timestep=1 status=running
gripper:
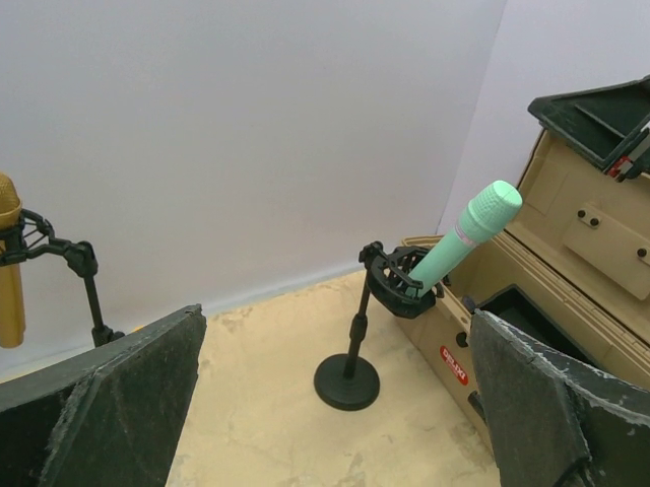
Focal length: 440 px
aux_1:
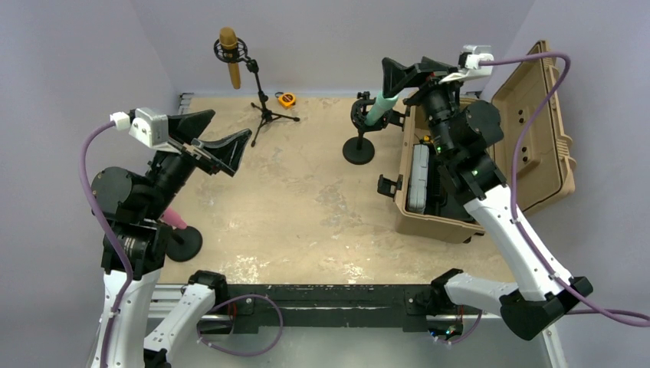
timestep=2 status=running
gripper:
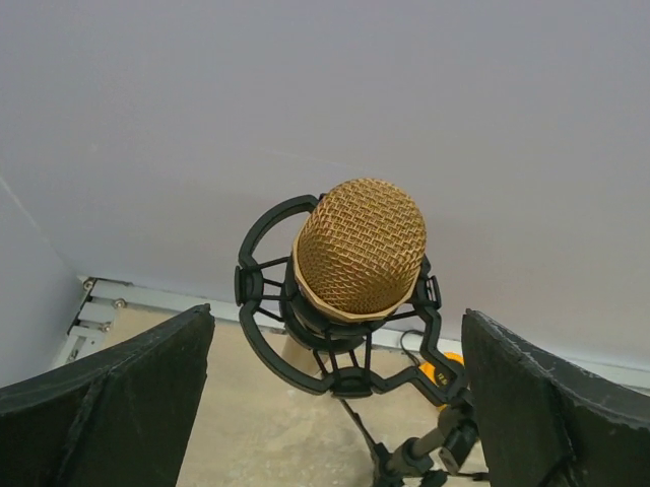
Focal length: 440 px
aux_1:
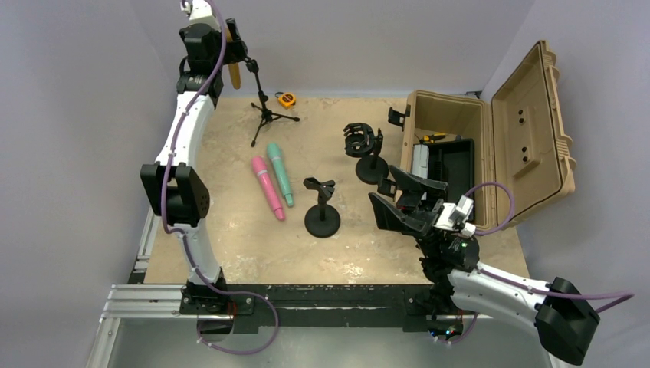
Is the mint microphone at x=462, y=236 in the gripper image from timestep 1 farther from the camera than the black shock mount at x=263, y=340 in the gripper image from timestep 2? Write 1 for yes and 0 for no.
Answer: 1
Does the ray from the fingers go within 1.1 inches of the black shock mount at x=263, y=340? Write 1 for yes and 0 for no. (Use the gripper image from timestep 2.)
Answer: 0
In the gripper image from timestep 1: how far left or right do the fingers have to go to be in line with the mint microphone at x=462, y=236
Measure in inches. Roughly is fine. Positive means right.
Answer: 5
